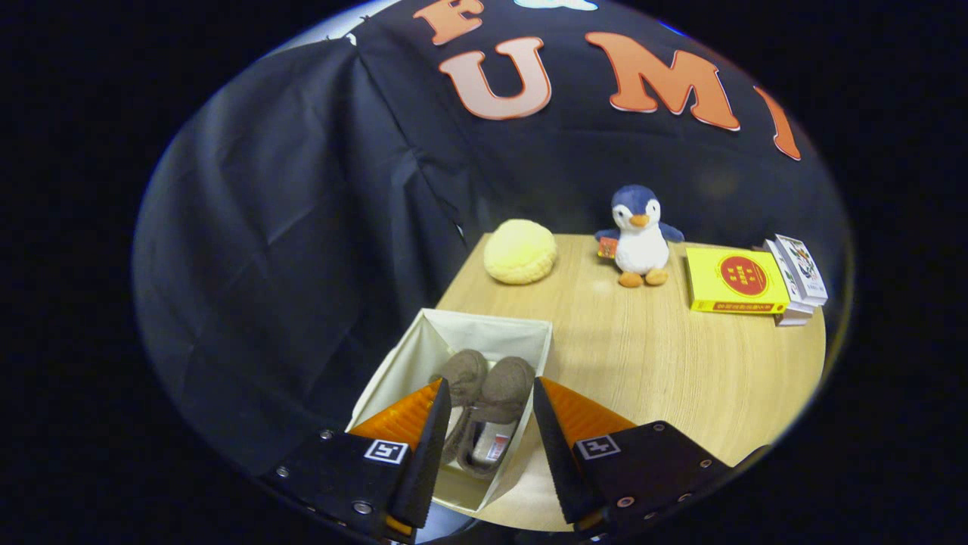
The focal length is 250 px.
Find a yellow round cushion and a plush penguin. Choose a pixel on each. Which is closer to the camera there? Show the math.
Yellow round cushion: pixel (522, 248), depth ≈ 50.7 cm
Plush penguin: pixel (643, 233), depth ≈ 41.8 cm
Depths: 41.8 < 50.7
Closer to the camera: plush penguin
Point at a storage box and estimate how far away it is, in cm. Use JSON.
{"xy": [445, 331], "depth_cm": 37.3}
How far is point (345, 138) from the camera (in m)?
0.56
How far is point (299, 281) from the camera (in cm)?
52.6
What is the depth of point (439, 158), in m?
0.76
